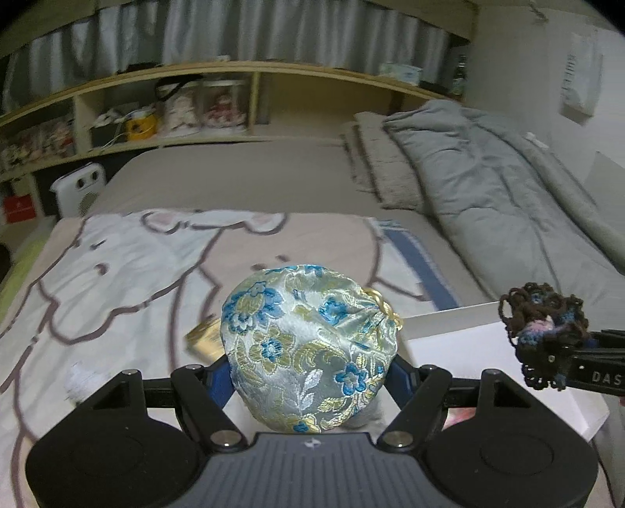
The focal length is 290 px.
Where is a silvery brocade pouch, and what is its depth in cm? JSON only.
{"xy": [309, 344], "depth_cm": 11.5}
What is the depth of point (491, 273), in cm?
50.2
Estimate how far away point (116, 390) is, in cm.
7.6
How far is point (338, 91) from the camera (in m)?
1.073
